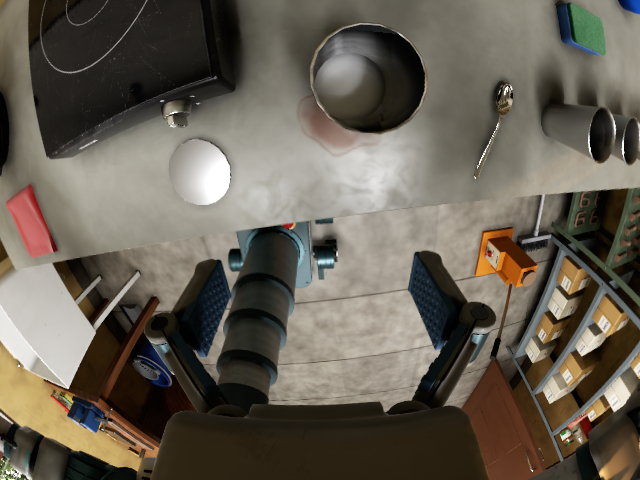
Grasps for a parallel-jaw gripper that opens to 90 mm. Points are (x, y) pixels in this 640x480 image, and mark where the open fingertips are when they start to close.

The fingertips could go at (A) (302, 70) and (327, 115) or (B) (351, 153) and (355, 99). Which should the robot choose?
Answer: B

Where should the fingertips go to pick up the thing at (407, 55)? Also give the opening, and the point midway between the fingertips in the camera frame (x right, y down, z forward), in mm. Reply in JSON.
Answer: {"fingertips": [[332, 24], [348, 52]], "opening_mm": 27, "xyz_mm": [16, -156, 167]}

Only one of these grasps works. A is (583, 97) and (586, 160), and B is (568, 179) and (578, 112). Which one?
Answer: A

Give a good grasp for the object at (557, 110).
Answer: [[581, 162], [588, 97]]

